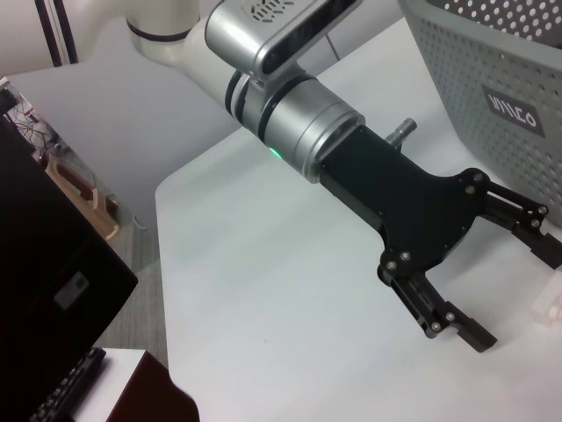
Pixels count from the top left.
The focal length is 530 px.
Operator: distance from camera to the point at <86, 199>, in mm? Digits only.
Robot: 2622
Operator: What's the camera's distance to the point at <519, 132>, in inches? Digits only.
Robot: 12.8
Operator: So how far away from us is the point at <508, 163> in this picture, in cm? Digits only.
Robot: 37.2
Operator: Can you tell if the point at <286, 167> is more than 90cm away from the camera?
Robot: no
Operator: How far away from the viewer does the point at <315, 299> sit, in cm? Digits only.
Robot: 44.3
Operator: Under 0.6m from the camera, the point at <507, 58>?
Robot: yes
